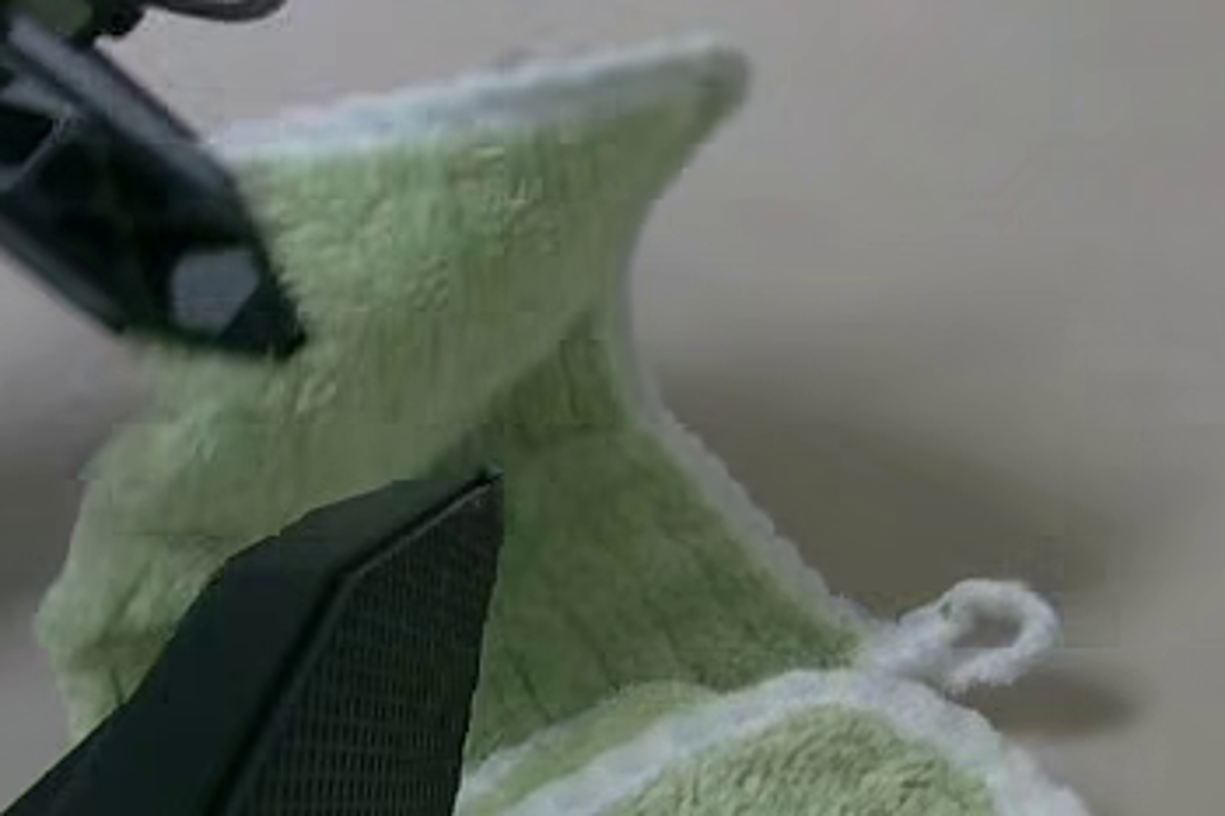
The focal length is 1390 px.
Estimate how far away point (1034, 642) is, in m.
0.234
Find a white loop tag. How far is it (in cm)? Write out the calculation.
Position in the image: (992, 628)
Edge pixels: (938, 601), (985, 683)
Size in the image = sqrt((985 - 938)^2 + (683 - 601)^2) = 95 px
True size: about 1.6 cm
Depth = focal length * true size / size in the image = 1390 * 1.6 / 95 = 23.4 cm
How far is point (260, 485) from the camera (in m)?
0.197
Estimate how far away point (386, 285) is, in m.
0.187
